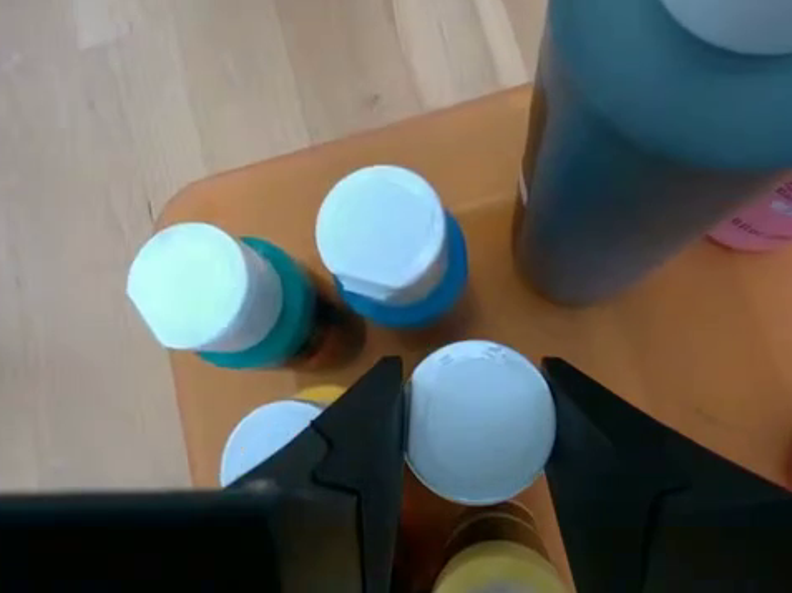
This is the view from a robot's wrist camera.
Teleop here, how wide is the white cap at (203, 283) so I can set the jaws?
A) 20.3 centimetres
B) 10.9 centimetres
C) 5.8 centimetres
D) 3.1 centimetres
D

